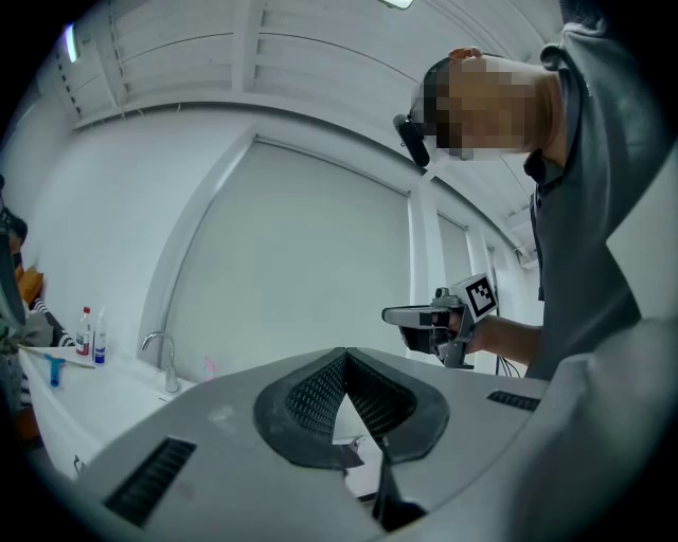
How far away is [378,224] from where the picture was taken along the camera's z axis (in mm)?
1213

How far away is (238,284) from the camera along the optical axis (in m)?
0.778

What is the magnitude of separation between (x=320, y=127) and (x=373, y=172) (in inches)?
23.99

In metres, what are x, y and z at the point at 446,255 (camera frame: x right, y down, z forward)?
(1.093, -0.160, 1.461)

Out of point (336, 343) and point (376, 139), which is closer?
point (336, 343)

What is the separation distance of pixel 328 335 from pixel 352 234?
68.1 cm

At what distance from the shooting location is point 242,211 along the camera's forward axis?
34.66 inches

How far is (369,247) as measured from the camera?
3.674ft

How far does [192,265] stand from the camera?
707 millimetres

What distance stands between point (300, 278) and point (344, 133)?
126.4 centimetres

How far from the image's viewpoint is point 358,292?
998 millimetres

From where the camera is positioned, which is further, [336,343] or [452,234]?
[452,234]

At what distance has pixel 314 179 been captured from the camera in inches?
44.34

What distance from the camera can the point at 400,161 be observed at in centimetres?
126.8

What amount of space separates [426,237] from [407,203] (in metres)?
0.483

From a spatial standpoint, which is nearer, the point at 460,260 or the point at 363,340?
the point at 363,340

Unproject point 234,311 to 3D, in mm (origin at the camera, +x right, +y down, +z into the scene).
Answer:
(-551, 213, 735)

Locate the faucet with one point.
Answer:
[171, 378]
